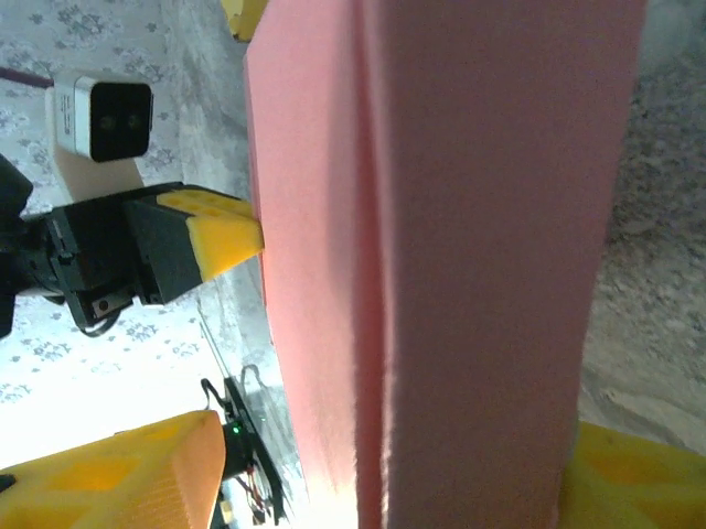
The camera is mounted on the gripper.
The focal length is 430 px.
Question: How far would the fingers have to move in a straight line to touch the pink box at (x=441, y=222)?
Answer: 0.060 meters.

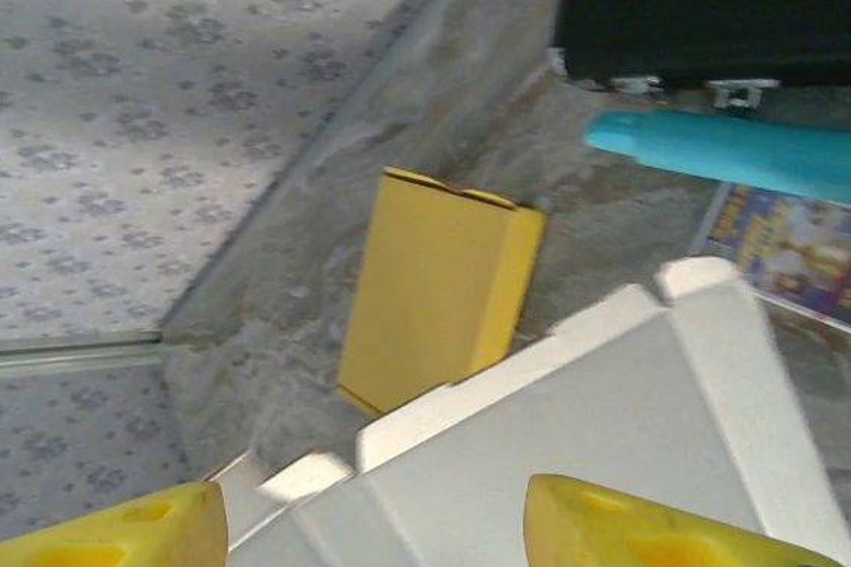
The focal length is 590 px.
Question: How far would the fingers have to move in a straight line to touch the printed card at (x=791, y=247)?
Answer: 0.311 meters.

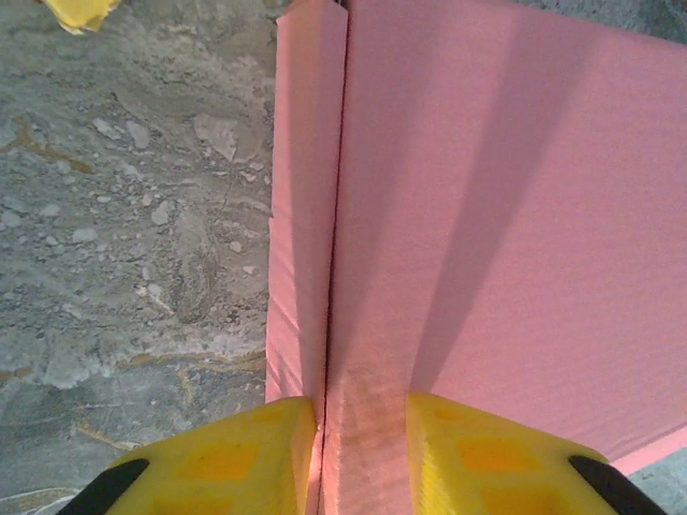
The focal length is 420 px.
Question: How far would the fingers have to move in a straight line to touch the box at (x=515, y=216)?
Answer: 0.064 meters.

